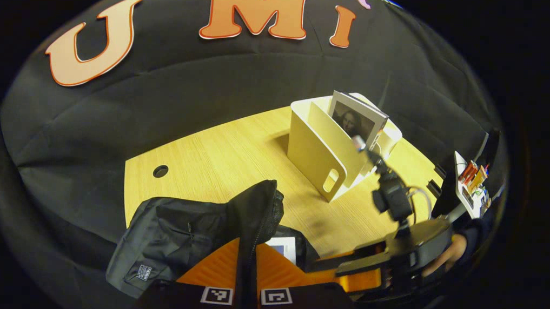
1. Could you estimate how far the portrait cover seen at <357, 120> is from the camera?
It's 16.4 inches away.
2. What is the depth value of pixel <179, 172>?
I'd say 18.9 inches.
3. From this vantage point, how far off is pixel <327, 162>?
15.5 inches from the camera.
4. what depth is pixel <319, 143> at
Around 15.5 inches.
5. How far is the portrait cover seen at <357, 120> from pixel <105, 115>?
Best guess: 28.8 inches.
